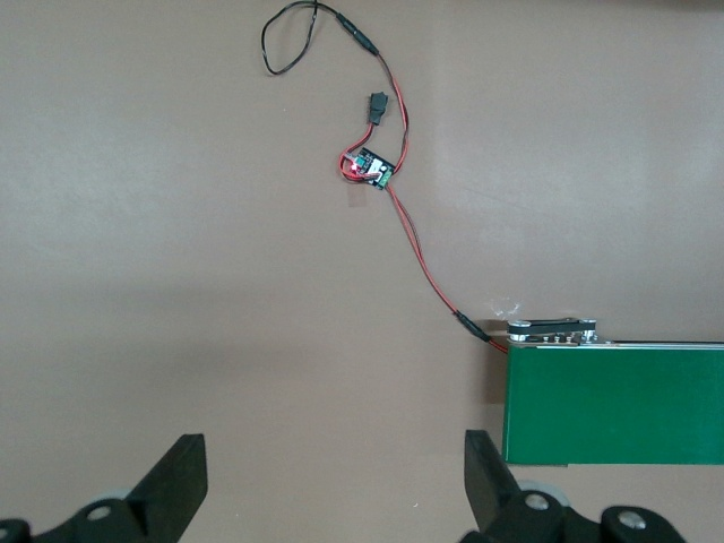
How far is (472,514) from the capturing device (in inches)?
24.43

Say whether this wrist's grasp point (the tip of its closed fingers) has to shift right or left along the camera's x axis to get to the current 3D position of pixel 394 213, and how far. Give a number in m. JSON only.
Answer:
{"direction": "right", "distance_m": 0.048}

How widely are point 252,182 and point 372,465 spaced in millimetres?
416

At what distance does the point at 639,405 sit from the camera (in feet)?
1.750

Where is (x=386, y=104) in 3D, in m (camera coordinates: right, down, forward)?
(0.026, -0.215, 0.547)

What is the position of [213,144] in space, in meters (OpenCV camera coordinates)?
(-0.194, -0.168, 0.556)

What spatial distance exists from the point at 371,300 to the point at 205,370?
0.242m

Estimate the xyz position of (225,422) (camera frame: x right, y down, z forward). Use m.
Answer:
(-0.191, 0.199, 0.595)

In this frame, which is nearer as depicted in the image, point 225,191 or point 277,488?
point 225,191

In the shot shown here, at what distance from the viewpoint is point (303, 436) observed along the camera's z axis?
0.601 meters

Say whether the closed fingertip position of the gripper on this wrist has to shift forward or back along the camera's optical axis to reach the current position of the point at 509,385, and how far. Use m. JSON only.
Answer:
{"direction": "forward", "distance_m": 0.370}

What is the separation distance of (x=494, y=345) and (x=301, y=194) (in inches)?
12.88

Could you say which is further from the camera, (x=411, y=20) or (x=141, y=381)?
(x=141, y=381)

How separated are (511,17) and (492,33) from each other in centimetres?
3.1

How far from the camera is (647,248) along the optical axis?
586 millimetres

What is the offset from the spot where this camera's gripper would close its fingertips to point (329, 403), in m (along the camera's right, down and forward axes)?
(-0.038, 0.111, 0.433)

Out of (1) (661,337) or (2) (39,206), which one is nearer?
(2) (39,206)

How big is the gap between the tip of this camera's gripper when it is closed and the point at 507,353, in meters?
0.418

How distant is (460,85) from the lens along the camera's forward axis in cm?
55.7

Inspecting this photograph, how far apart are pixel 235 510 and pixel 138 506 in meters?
0.579

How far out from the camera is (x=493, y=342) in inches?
23.27

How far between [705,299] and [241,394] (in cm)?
64.7

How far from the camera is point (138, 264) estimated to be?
1.869 ft

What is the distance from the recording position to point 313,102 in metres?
0.555

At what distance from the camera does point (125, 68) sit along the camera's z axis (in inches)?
21.41
